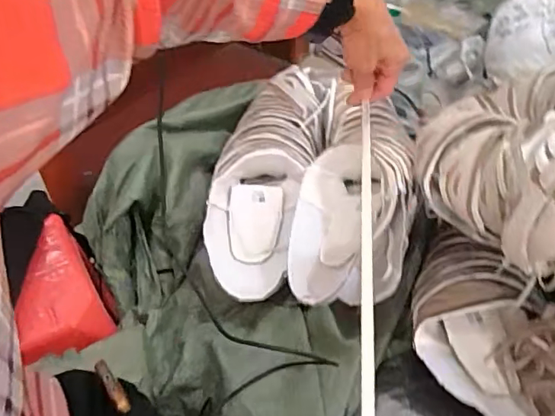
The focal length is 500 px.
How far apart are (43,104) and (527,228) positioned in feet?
1.594

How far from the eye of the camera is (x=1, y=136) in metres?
0.208

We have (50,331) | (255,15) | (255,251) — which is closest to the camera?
(255,15)

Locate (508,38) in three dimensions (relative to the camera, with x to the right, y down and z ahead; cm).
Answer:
(59.5, -43.8, 129.9)

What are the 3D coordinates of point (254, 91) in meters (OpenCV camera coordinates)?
(-0.046, -0.229, 0.987)

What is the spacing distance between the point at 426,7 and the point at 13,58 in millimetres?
1805

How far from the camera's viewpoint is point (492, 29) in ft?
4.456

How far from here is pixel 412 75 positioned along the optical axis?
143.1cm

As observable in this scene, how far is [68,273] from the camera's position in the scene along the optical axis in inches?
27.30

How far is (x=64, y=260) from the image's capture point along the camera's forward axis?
2.305 ft

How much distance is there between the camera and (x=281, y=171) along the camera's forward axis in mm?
826

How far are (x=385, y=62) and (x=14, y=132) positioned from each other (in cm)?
36.2

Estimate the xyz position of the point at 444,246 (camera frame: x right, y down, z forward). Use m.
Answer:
(0.263, 0.061, 0.796)

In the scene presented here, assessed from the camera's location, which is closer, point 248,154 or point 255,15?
point 255,15

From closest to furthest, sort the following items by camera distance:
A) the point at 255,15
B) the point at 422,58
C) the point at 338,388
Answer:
1. the point at 255,15
2. the point at 338,388
3. the point at 422,58

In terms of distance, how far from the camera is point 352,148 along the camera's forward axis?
2.459 feet

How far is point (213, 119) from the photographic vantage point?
97.0cm

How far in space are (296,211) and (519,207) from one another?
31.2 centimetres

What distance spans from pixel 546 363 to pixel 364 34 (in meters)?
0.451

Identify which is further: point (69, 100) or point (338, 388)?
point (338, 388)

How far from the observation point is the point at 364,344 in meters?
0.390

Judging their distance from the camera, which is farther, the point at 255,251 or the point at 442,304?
the point at 255,251

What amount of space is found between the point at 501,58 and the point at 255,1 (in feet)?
3.679
